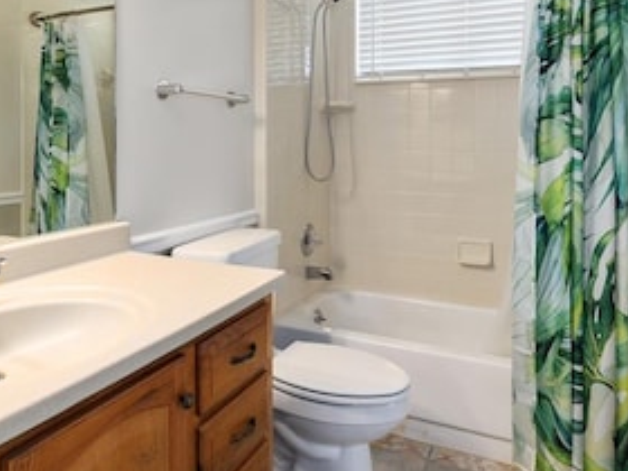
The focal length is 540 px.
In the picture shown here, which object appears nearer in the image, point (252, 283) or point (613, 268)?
point (252, 283)

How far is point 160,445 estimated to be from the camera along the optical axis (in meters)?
1.03

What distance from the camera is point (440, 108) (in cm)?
281

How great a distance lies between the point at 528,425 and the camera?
7.01ft

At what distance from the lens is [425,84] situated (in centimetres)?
282

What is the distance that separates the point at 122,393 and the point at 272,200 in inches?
62.8

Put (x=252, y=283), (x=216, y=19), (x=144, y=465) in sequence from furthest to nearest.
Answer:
(x=216, y=19), (x=252, y=283), (x=144, y=465)

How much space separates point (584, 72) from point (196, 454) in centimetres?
175

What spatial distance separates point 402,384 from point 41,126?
1.31 metres

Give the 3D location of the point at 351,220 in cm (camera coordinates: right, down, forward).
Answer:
(18, -11, 308)

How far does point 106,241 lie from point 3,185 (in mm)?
343

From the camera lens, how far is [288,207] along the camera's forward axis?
8.61ft

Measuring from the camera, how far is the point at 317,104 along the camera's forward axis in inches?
112

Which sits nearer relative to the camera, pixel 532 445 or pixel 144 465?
pixel 144 465

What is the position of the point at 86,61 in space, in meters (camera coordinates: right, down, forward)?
(-0.67, -0.51, 1.45)

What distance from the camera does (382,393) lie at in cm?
175

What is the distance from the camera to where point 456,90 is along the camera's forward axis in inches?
109

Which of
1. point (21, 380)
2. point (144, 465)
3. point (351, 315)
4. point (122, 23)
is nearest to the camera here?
point (21, 380)

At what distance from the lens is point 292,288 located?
267 centimetres

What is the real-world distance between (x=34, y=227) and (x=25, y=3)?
1.93ft

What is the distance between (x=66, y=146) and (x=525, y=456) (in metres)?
1.88

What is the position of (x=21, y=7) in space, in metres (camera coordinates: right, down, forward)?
(-0.76, -0.59, 1.26)

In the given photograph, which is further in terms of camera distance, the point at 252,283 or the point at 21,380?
the point at 252,283
